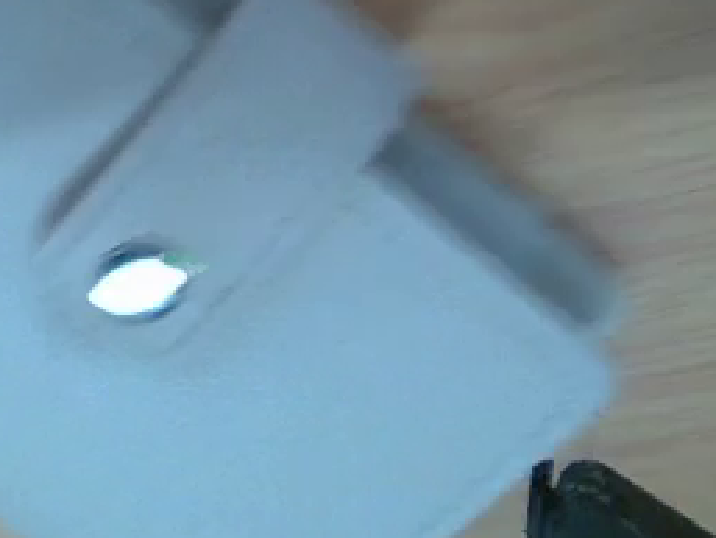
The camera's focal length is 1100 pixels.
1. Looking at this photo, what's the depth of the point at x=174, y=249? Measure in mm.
Its depth is about 119 millimeters.
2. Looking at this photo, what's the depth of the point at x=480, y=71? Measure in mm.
Its depth is about 133 millimeters.
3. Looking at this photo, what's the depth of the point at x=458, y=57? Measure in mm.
Its depth is about 132 millimeters.
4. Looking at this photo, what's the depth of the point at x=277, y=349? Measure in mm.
Its depth is about 130 millimeters.
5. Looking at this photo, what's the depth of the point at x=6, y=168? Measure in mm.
Its depth is about 117 millimeters.
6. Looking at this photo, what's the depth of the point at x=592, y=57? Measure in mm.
Its depth is about 133 millimeters.
